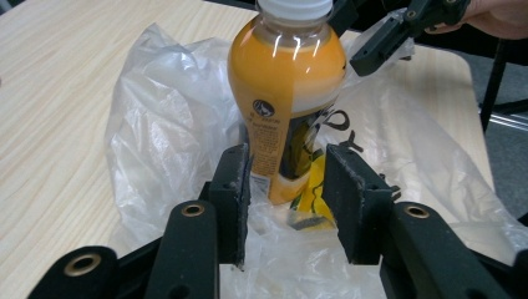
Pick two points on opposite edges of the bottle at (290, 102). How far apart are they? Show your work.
Physical size: about 4.7 cm
Endpoints: (237, 102), (333, 102)
Apparent size = 333 - 237 = 96 px
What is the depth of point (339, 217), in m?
0.09
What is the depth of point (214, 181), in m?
0.08
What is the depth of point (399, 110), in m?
0.26
